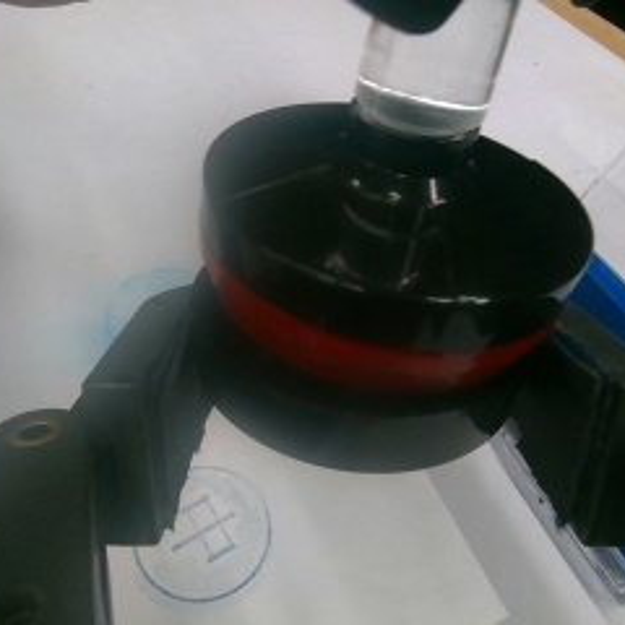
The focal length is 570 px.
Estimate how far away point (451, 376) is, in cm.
7.3
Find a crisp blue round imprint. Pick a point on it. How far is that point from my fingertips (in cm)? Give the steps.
Where the fingertips would meet: pixel (350, 345), depth ≈ 11.2 cm
Crisp blue round imprint: pixel (204, 561), depth ≈ 15.8 cm
Ahead = object depth - fingertip depth = 15.8 - 11.2 = 4.6 cm
Right of the fingertips ≈ -3.7 cm
Down from the fingertips ≈ 6.3 cm
Distance = √(ahead² + right² + down²) = √(4.6² + (-3.7)² + 6.3²) = 8.6 cm
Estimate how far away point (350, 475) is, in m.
0.181
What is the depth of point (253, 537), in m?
0.164
